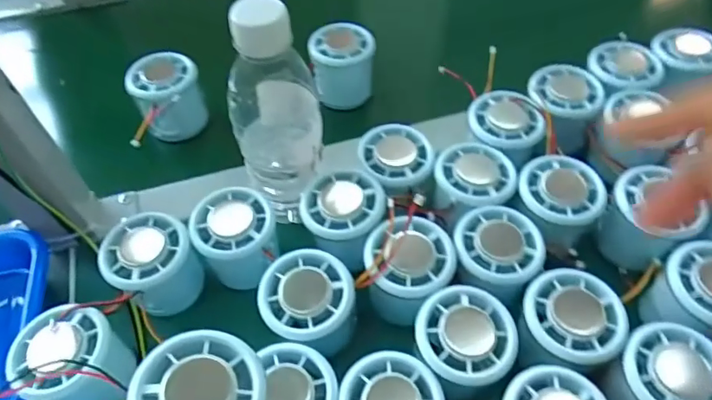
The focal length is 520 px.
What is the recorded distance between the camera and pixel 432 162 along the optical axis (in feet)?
1.24

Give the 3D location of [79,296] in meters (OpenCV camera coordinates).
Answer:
(-0.208, 0.073, 0.391)

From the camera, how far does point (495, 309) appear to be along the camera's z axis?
309 millimetres

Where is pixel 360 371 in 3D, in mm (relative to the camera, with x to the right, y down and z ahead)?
(3, 96, 292)

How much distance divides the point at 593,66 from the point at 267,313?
1.078 ft

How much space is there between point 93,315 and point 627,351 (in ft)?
1.02

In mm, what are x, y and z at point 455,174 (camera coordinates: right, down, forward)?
(71, -18, 370)

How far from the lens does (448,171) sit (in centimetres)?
37.1

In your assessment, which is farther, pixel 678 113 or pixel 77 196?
pixel 77 196

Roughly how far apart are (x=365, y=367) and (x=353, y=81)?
273 millimetres

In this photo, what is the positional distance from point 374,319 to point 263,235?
99 millimetres

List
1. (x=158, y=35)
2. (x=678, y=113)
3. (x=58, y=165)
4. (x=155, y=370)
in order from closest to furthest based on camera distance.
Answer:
1. (x=678, y=113)
2. (x=155, y=370)
3. (x=58, y=165)
4. (x=158, y=35)

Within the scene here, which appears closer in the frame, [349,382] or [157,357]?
[157,357]

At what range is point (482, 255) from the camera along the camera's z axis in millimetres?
333

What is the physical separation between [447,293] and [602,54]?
26.7 centimetres

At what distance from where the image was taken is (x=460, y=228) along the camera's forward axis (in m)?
0.34

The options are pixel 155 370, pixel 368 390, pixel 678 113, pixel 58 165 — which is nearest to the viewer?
pixel 678 113

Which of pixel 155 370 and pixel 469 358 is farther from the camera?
pixel 469 358

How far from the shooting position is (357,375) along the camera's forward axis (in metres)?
0.29

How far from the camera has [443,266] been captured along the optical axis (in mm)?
327

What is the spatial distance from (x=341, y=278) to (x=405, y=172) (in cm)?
9.8

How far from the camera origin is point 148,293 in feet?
1.12

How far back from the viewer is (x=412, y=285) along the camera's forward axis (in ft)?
1.06
